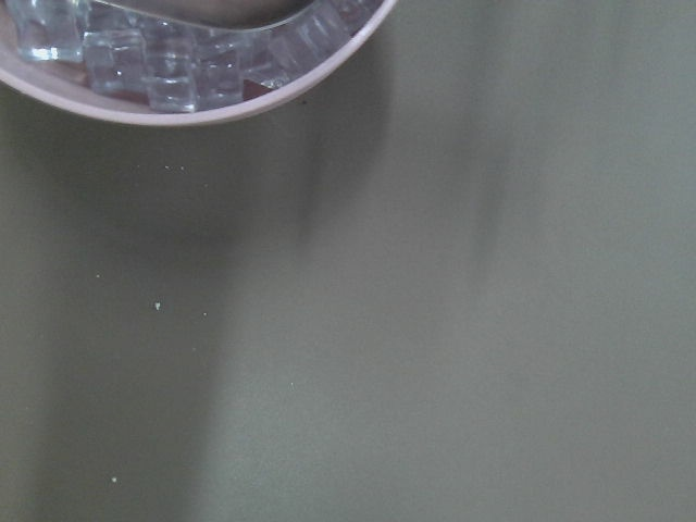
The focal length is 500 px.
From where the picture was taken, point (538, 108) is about 27.8 cm away.
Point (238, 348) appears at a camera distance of 27.7 cm.
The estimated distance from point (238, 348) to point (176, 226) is 7.4 cm.
